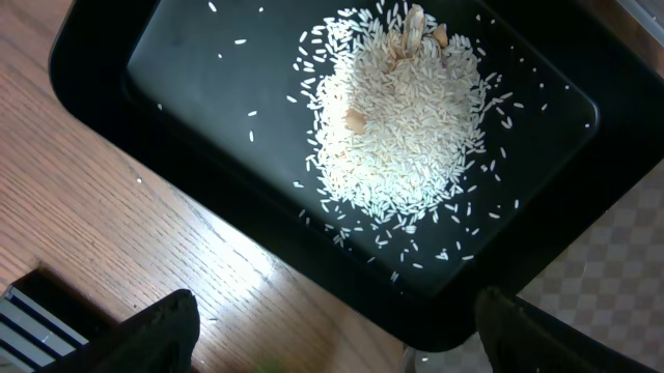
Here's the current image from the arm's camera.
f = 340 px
distance from camera to the black tray at column 187, row 93:
20.4 cm
distance from camera to the surface at column 425, row 51:
18.8 cm
distance from camera to the surface at column 613, row 269:
22.3 cm
